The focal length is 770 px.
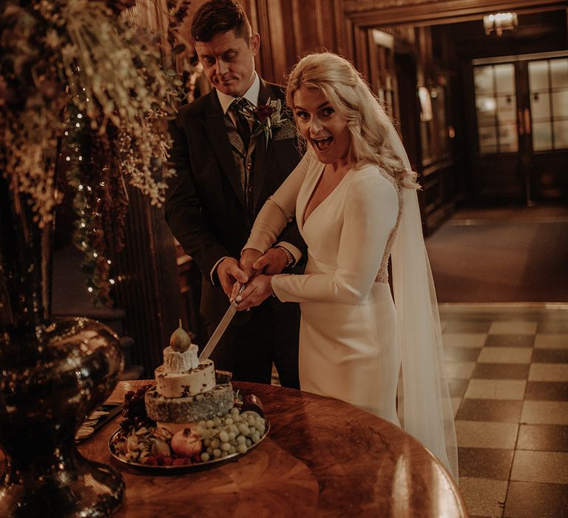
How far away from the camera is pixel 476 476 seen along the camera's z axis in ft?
11.5

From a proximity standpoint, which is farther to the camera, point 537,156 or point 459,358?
point 537,156

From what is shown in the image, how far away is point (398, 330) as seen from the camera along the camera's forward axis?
2.47 m

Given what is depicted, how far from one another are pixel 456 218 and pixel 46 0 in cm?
1185

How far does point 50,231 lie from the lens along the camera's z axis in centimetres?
142

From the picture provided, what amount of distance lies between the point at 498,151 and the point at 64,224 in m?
8.98

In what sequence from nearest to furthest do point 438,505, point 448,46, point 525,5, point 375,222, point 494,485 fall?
point 438,505 < point 375,222 < point 494,485 < point 525,5 < point 448,46

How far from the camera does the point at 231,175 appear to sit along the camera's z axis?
2873 millimetres

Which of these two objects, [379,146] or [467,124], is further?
[467,124]

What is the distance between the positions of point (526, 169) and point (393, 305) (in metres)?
11.9

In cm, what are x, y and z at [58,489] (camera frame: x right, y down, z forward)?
(-42, 43, 145)

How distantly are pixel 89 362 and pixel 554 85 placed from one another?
42.7 ft

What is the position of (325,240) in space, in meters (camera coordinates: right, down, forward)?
(0.12, -0.05, 2.30)

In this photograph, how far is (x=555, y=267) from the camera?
26.8 feet

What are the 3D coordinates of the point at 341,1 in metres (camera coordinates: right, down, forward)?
(0.41, -1.85, 5.55)

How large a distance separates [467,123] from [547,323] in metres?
8.28

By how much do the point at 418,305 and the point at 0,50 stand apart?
1.60 meters

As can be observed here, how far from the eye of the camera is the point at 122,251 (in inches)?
171

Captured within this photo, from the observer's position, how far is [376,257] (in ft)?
7.08

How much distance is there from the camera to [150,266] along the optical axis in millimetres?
4402

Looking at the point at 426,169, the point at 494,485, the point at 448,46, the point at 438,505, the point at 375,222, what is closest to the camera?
the point at 438,505

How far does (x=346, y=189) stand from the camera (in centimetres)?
221

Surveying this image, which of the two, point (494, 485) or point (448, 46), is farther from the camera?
point (448, 46)
